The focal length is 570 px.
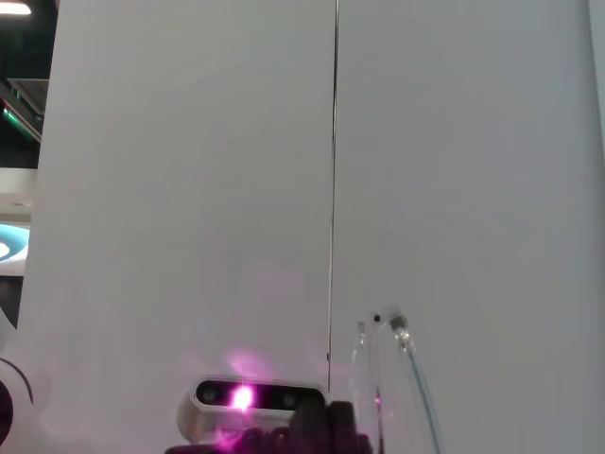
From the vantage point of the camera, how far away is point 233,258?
0.770 m

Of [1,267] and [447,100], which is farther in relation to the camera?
[1,267]

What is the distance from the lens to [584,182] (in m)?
0.758

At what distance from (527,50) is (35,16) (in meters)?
5.130

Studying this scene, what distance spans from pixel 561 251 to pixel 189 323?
1.636 feet

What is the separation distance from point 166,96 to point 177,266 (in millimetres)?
241

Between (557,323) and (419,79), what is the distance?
0.378 metres

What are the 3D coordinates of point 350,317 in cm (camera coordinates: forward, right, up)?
(76.0, 5.5, -11.8)

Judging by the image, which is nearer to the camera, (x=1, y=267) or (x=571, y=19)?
(x=571, y=19)

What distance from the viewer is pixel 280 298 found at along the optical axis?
76.2cm

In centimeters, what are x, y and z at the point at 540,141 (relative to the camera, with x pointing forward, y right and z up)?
(78.2, 31.3, 11.8)

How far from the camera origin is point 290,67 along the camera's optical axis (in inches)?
32.02

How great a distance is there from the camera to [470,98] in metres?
0.800

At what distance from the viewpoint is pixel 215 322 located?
29.72 inches

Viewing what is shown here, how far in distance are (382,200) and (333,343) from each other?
0.674ft

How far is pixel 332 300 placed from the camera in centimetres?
76.2

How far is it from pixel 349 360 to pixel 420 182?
0.260 meters

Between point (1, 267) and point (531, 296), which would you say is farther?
point (1, 267)

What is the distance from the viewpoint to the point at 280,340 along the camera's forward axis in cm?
75.2

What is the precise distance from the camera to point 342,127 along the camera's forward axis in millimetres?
799

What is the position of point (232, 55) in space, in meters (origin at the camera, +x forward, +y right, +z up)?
(0.817, -0.109, 0.246)
